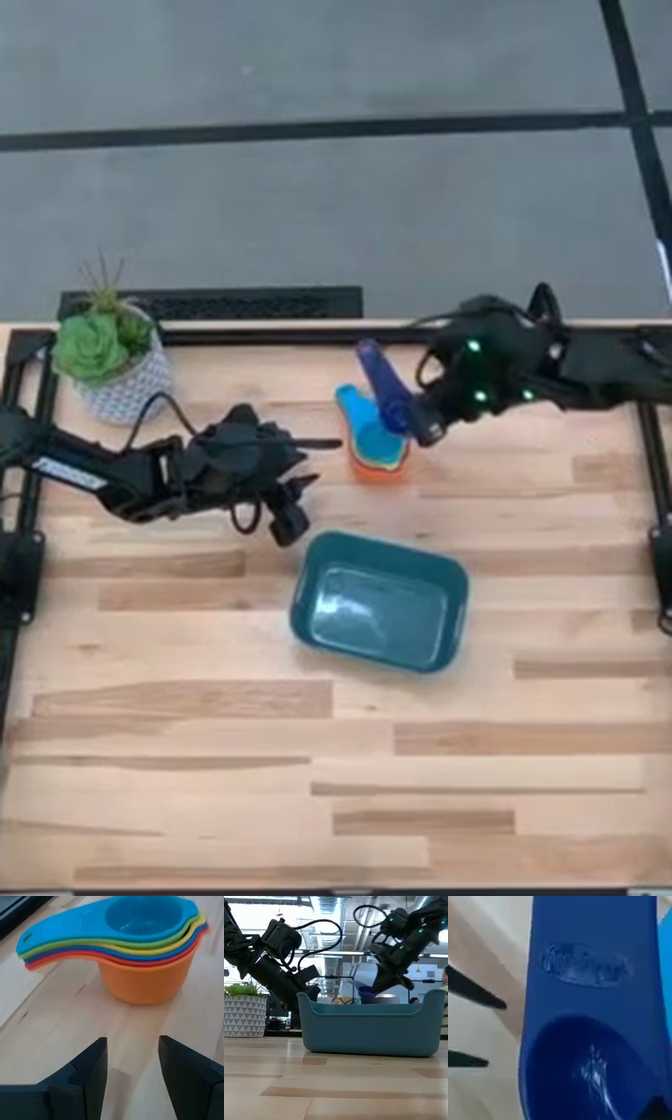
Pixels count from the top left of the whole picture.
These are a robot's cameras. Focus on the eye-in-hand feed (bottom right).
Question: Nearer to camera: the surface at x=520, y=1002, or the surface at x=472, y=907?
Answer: surface at x=520, y=1002

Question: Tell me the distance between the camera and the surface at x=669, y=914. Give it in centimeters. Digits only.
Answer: 21.5

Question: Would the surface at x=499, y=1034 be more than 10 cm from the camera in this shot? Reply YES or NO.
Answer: YES

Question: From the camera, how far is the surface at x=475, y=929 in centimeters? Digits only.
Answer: 35.9

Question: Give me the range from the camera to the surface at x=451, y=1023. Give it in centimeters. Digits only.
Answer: 33.9

